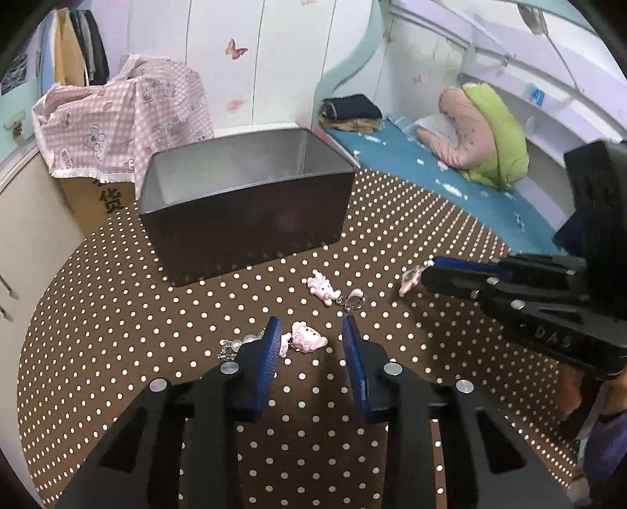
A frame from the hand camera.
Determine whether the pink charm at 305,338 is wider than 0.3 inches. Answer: yep
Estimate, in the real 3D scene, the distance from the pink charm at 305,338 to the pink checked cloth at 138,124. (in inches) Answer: 29
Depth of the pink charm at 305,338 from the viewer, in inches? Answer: 5
